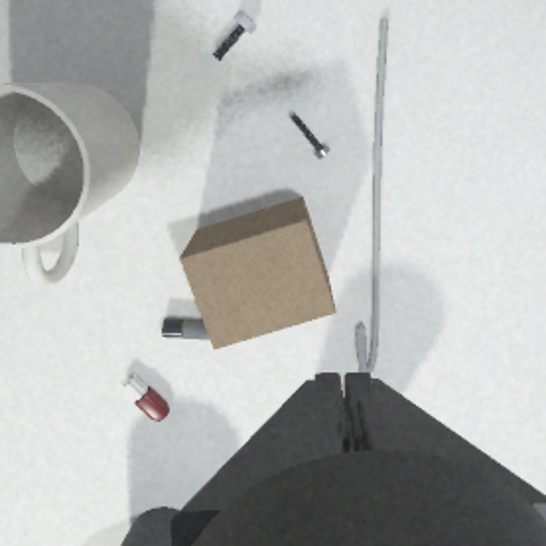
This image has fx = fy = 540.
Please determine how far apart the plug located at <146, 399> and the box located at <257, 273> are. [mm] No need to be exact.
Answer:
approx. 157 millimeters
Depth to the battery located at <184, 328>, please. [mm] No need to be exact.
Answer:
approx. 417 millimeters
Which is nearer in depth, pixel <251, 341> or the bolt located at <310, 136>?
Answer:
the bolt located at <310, 136>
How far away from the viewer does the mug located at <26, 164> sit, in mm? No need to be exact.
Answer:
approx. 386 millimeters
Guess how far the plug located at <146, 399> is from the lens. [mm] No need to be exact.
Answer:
approx. 438 millimeters
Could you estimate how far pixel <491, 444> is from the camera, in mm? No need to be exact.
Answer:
approx. 463 millimeters
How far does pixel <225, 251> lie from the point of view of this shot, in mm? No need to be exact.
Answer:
approx. 339 millimeters
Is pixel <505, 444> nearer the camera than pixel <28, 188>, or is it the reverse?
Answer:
pixel <28, 188>
